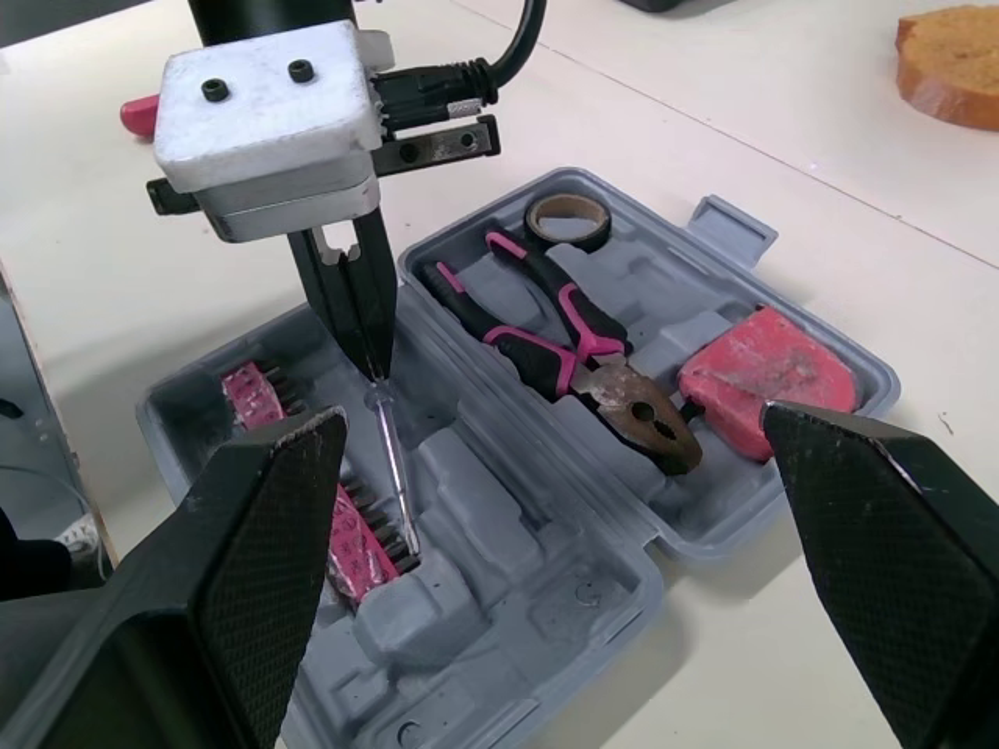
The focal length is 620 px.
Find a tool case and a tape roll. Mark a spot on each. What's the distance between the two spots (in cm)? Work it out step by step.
Tool case: pixel (536, 584), depth ≈ 20.5 cm
Tape roll: pixel (590, 214), depth ≈ 31.8 cm
Gap in the image plane ≈ 16.0 cm
Depth gap = 31.8 - 20.5 = 11.3 cm
Straight-line distance = √(gap in the image plane² + depth gap²) = √(16.0² + 11.3²) = 19.6 cm
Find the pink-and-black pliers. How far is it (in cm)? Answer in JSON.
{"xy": [595, 373], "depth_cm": 24.9}
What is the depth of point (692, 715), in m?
0.183
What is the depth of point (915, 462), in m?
0.071
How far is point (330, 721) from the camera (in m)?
0.188
